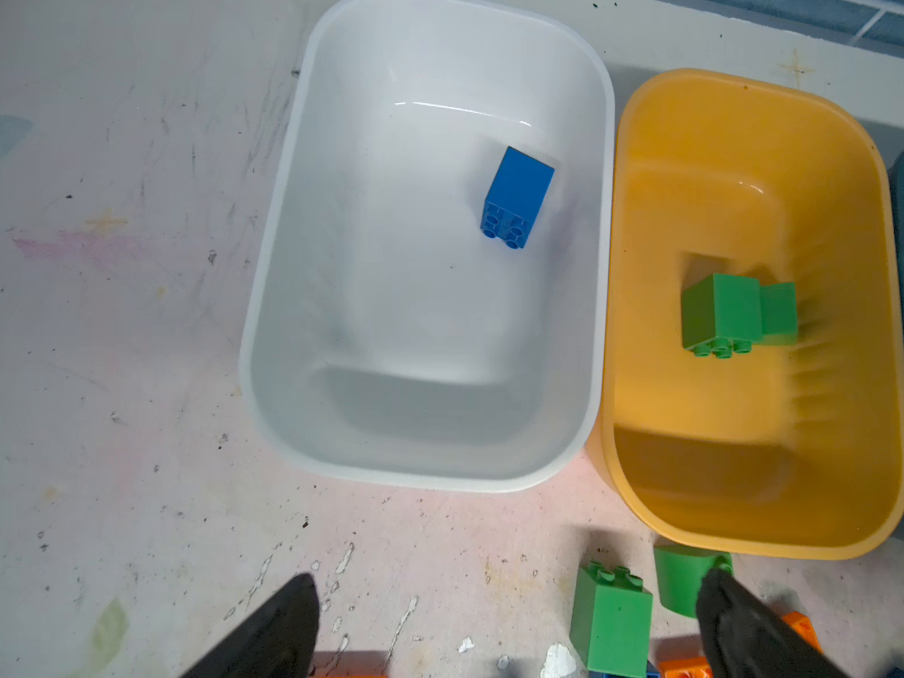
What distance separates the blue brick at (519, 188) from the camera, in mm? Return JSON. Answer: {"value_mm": 229}
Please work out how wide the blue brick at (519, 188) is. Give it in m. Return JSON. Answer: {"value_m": 0.031}
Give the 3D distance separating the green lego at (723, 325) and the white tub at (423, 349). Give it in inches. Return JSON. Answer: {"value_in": 7.1}
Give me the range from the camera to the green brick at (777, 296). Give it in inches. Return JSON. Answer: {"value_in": 9.4}
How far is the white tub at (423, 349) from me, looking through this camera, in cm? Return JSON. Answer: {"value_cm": 23.9}
